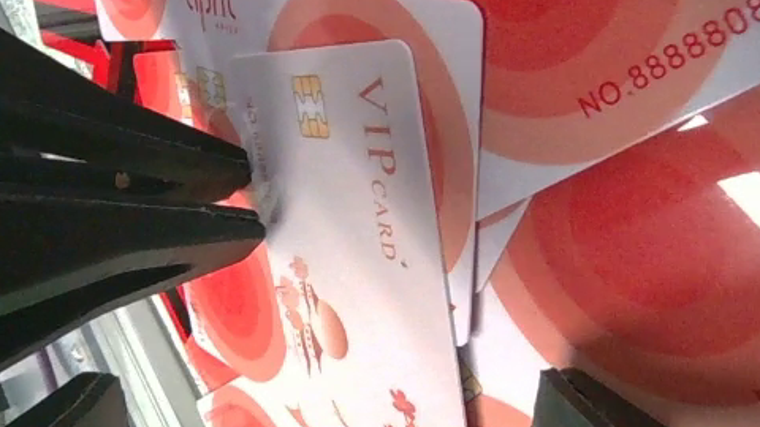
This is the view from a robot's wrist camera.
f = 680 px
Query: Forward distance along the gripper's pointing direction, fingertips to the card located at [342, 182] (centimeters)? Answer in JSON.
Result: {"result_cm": 3.7}
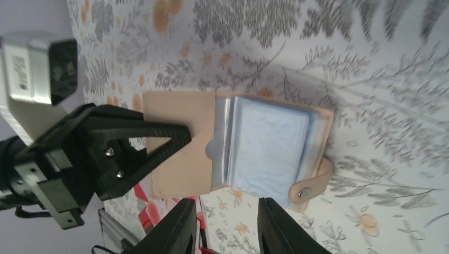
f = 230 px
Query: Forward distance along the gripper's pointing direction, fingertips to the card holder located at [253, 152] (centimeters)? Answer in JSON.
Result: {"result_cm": 10.1}
